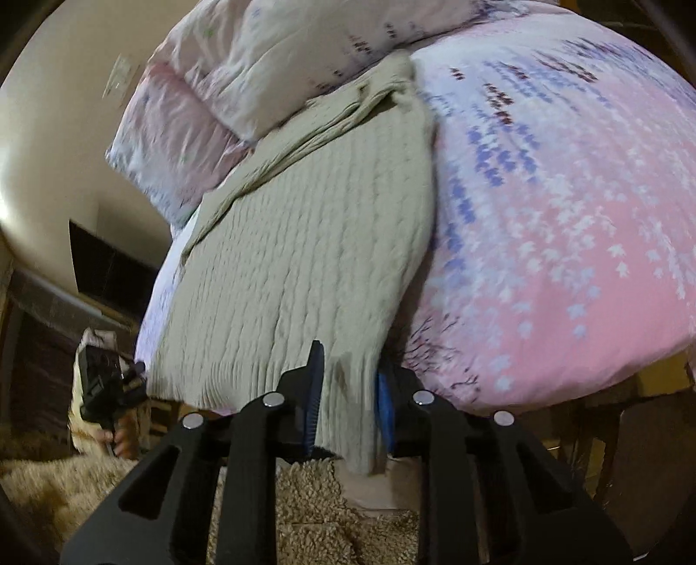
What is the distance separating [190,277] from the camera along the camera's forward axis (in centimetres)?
36.5

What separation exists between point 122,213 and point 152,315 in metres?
0.625

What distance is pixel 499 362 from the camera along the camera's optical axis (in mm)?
94

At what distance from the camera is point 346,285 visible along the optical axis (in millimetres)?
150

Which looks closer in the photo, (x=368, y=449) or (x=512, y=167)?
(x=368, y=449)

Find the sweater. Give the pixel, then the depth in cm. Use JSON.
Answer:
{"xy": [304, 243], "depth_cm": 19.8}

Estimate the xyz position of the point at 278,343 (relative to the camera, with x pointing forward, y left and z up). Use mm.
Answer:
(168, 45, -40)

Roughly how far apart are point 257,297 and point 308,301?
6.4cm

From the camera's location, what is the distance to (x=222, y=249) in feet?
1.047

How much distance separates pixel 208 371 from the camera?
0.212m

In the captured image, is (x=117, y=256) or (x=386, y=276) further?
(x=117, y=256)

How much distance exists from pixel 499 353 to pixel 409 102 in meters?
0.211

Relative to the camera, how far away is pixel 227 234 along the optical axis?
0.332 meters

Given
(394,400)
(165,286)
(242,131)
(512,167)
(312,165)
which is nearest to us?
(394,400)

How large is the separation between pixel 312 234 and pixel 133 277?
1.189 meters

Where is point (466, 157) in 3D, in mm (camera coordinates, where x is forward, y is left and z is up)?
(147, -78, 81)

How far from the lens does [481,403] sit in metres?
0.093

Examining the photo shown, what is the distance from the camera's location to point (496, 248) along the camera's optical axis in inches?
4.50
